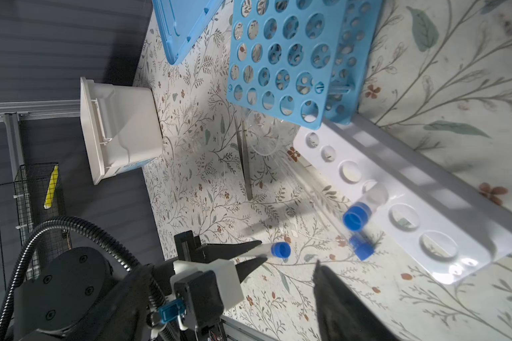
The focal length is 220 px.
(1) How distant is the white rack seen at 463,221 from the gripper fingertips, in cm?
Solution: roughly 14.6 centimetres
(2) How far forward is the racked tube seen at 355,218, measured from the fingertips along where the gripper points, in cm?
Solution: roughly 4.4 centimetres
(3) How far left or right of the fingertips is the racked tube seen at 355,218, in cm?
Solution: right 7.9 centimetres
